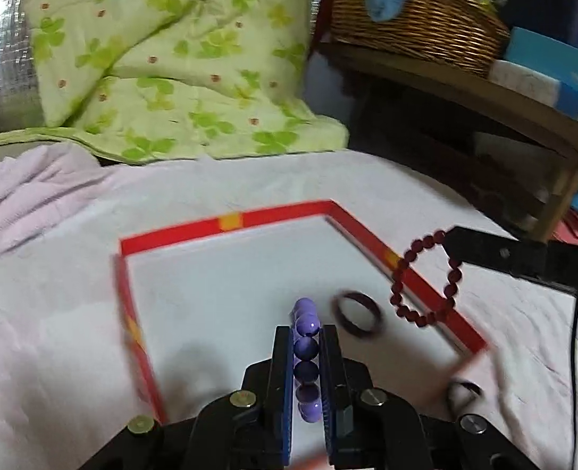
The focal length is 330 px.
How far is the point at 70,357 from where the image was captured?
0.700 feet

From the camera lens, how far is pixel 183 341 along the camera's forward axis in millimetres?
244

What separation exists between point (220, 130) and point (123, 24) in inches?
14.23

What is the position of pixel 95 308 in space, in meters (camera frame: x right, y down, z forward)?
(-0.179, 0.065, 0.259)

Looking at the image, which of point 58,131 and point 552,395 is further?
point 58,131

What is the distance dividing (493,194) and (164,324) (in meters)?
0.879

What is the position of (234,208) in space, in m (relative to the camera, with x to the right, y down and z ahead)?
(-0.074, -0.036, 0.437)

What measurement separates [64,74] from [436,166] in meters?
1.037

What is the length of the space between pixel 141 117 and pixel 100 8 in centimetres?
31.4

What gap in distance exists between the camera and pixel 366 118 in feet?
3.572

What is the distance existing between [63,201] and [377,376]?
455 mm

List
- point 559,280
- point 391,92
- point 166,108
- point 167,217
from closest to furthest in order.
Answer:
point 559,280, point 167,217, point 166,108, point 391,92

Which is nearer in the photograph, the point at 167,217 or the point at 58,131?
the point at 167,217

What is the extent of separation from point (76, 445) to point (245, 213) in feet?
0.944

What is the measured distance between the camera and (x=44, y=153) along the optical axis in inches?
14.65

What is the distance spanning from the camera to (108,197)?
43.8cm

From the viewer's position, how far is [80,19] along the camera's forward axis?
51.9cm

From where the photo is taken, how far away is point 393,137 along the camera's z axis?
1.041 m

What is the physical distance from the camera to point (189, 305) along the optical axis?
0.276 metres

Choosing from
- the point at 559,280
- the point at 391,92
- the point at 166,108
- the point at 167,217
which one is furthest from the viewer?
the point at 391,92

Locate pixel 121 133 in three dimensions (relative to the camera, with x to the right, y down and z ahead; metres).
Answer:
(-0.346, -0.213, 0.589)

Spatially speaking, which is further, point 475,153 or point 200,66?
point 475,153

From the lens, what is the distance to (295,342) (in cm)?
12.1
